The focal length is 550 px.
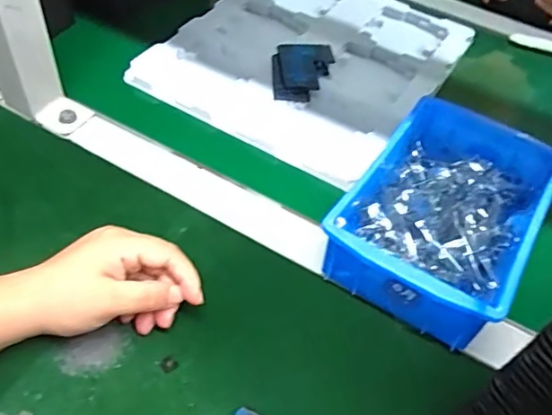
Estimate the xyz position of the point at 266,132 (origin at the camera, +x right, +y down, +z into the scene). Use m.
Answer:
(-0.010, -0.074, 0.539)

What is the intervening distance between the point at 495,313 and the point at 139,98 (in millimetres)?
408

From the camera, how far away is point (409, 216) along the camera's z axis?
1.397ft

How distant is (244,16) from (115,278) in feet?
1.396

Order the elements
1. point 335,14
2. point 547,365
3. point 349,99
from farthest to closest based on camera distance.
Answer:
point 335,14 > point 349,99 > point 547,365

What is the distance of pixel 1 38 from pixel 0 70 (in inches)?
1.24

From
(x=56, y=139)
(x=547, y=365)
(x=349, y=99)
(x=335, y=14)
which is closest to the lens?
(x=547, y=365)

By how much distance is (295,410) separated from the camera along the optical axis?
0.368m

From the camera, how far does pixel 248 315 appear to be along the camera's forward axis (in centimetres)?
41.1

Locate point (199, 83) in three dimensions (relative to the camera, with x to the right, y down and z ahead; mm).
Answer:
(-81, -131, 582)

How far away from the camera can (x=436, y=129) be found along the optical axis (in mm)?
499

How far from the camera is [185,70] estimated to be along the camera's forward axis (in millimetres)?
599

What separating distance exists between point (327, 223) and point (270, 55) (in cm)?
28.8

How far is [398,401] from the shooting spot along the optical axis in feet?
1.232

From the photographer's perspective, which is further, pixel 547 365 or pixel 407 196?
pixel 407 196

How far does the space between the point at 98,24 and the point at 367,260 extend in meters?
0.454

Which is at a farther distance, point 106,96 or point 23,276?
point 106,96

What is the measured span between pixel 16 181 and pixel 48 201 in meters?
0.036

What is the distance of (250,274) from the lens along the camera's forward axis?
0.433m

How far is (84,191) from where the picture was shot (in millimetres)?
467

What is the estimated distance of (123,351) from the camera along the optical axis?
378 millimetres

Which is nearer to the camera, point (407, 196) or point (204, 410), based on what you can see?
point (204, 410)

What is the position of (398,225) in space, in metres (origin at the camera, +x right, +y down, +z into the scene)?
(0.095, 0.014, 0.424)
